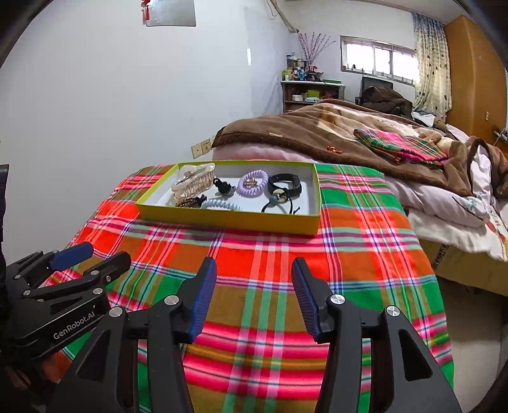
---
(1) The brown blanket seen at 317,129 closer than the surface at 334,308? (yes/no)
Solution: no
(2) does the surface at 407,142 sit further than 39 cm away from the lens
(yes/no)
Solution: yes
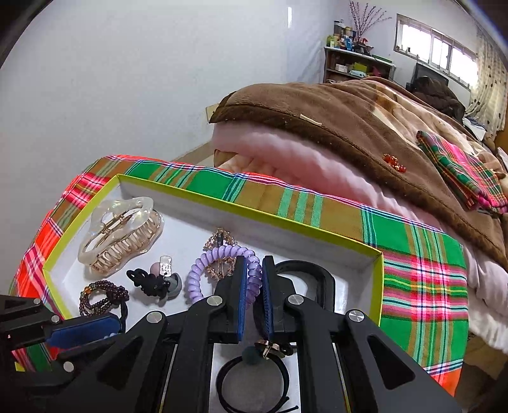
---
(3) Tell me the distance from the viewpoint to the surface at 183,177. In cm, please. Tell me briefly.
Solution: 22.0 cm from the camera.
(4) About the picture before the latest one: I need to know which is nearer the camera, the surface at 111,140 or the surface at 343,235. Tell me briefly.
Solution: Looks like the surface at 343,235.
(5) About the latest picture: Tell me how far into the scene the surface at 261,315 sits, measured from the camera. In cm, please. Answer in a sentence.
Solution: I'd estimate 11.2 cm.
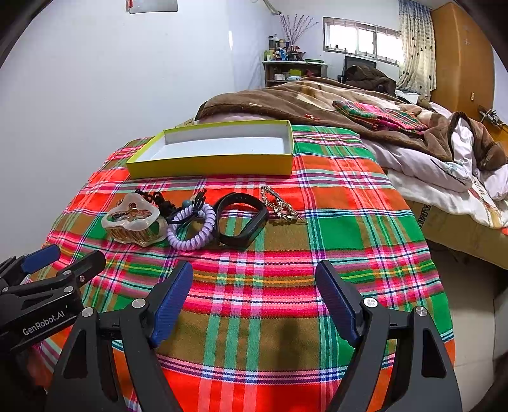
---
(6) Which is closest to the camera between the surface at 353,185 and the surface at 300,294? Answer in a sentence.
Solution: That would be the surface at 300,294.
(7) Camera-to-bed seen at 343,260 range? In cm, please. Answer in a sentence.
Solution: It's 16.3 cm away.
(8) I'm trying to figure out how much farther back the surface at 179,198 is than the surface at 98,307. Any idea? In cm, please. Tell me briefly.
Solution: Around 11.3 cm, I think.
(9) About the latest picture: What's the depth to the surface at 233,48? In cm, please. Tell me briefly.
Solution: Maybe 133.4 cm.
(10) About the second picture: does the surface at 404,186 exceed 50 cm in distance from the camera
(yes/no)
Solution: no
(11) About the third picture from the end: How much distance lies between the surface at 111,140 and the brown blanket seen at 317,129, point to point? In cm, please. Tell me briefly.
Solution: About 94.2 cm apart.
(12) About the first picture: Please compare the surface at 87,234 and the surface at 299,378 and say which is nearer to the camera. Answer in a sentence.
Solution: Pretty sure it's the surface at 299,378.
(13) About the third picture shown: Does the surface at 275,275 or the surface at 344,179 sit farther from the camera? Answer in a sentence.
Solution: That would be the surface at 344,179.
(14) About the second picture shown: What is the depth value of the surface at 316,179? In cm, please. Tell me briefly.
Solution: 29.1 cm, roughly.
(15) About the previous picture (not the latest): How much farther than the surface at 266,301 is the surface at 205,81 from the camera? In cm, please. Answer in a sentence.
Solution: I'd say 75.7 cm.
